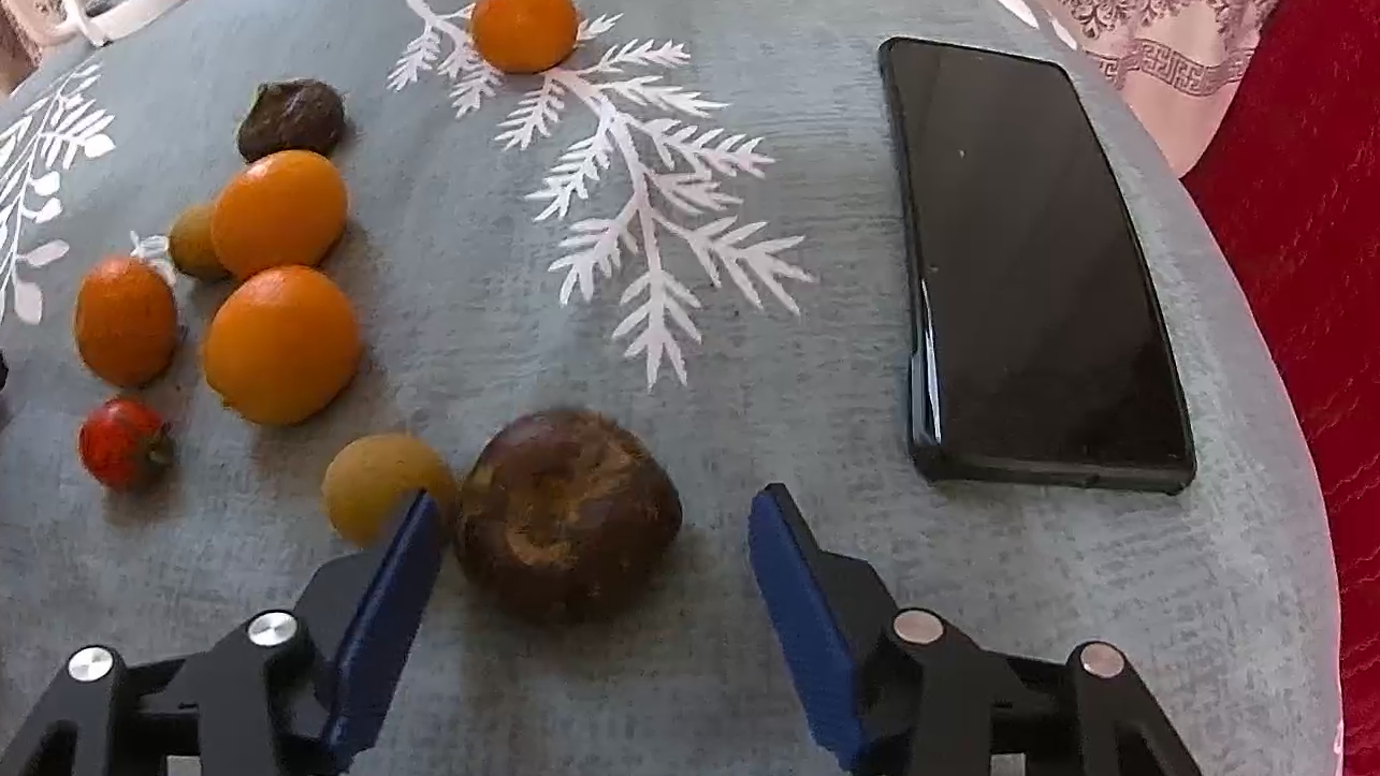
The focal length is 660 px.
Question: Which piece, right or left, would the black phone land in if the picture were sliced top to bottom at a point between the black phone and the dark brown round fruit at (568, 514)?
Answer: right

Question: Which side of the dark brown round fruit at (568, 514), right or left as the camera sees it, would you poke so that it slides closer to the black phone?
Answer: left

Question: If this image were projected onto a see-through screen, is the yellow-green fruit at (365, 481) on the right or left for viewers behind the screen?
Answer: right

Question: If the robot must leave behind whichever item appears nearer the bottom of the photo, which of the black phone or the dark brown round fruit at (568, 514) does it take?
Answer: the black phone

